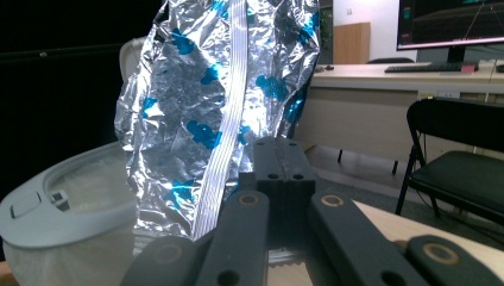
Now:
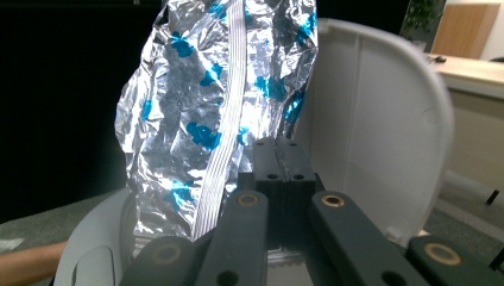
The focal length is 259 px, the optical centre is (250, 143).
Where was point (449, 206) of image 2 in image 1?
[367, 183]
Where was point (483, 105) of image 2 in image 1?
[364, 96]
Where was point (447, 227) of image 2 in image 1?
[368, 200]
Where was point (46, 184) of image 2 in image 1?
out of view
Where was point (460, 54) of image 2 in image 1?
[354, 62]
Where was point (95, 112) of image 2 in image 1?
[12, 165]
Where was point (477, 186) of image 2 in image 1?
[384, 162]
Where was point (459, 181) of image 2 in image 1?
[371, 162]
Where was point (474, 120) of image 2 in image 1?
[362, 109]
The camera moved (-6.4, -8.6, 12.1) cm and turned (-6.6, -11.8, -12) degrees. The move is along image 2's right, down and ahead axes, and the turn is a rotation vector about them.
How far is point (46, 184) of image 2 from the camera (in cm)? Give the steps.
Same point in image 1: out of view, so can't triangulate
Depth ~ 113.1 cm
